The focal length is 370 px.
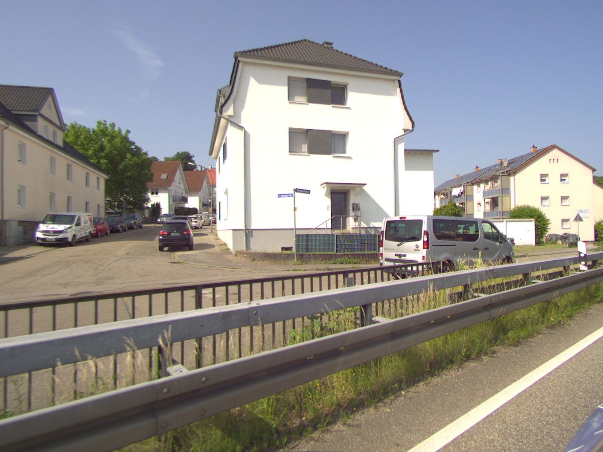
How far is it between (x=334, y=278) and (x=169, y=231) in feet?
37.2

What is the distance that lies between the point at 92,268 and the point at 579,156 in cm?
5117

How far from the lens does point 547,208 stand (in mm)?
43552

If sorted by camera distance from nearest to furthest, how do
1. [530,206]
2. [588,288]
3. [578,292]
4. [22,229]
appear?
[578,292]
[588,288]
[22,229]
[530,206]

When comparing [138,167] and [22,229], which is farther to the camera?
[138,167]

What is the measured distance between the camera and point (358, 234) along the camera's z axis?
17553mm

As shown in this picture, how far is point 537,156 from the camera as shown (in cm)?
4358

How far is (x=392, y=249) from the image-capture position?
10.9m

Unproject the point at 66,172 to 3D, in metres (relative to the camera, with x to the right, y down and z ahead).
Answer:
(-19.70, -4.32, 31.73)

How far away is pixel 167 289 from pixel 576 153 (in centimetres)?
4994

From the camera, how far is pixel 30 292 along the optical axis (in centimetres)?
1005

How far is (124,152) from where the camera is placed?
54.5 metres

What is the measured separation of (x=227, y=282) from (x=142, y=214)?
48.3 m

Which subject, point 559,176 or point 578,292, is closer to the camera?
point 578,292

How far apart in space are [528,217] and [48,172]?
132ft

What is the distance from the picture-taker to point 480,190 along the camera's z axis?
5318 cm

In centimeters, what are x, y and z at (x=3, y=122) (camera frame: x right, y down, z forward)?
(-1703, -569, 2169)

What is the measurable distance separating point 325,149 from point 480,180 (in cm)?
4027

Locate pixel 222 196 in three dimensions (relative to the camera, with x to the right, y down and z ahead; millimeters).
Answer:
(-5238, -1867, 24950)

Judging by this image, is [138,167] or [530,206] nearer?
[530,206]

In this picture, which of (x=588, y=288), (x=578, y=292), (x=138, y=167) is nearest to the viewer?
(x=578, y=292)

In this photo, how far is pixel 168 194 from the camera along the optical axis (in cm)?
6966

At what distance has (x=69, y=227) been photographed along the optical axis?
74.7 ft
